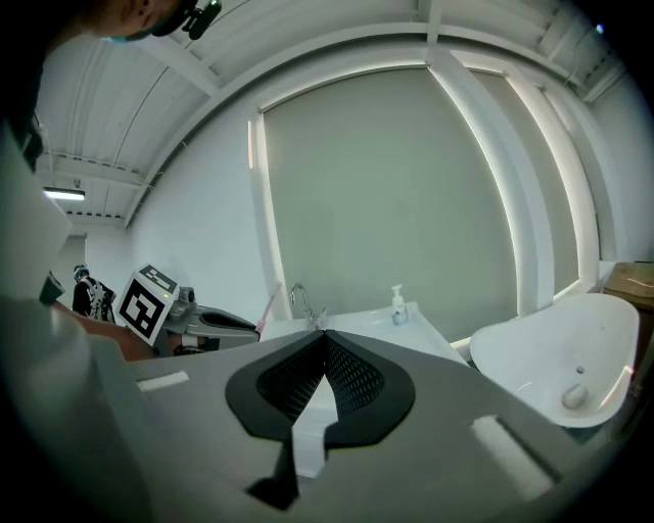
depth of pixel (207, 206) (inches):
39.8
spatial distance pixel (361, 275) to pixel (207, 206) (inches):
49.2
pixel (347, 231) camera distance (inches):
35.5
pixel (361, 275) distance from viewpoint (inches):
34.9
